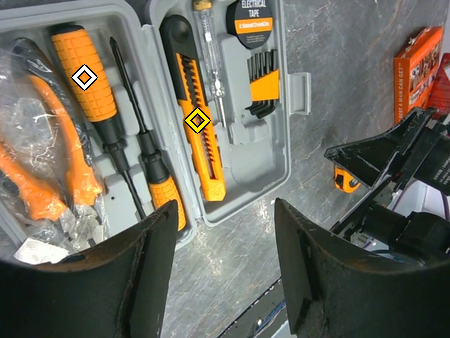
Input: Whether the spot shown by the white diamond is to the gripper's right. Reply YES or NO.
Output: NO
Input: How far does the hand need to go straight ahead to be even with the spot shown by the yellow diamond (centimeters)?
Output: It's 9.9 cm.
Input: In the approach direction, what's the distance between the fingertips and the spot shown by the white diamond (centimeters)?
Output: 6.8 cm.
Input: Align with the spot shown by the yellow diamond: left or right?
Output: Left!
